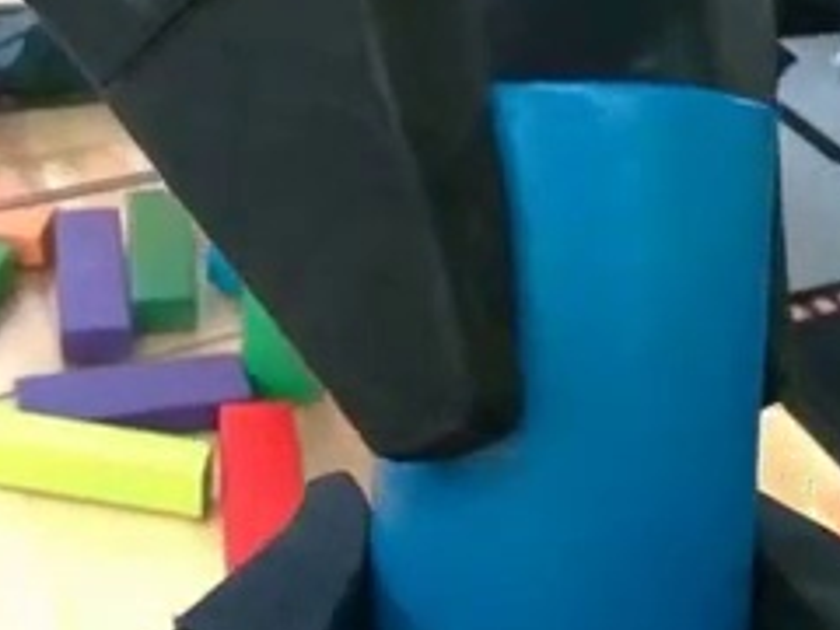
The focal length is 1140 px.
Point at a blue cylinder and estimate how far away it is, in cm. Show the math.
Pixel: (561, 544)
Endpoints: (381, 512), (755, 533)
Span in the image = √((755 − 381)² + (533 − 512)²) = 375 px
Actual span ≈ 2.7 cm
Distance from the camera = focal length × actual span ÷ span in the image = 1140 × 2.7 ÷ 375 = 8.2 cm
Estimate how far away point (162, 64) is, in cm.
8.2
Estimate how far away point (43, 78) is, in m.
0.517
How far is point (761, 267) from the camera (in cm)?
8.3
